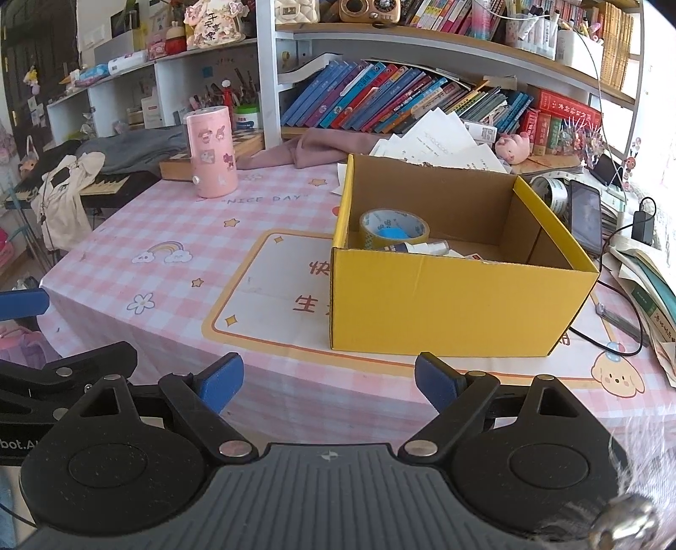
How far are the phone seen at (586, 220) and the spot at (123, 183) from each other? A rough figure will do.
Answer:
990 mm
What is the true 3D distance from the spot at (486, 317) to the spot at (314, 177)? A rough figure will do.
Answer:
462 mm
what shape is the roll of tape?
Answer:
round, like a ring
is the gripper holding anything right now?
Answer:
no, nothing between the jaws
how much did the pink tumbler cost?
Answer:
can't tell from the photo
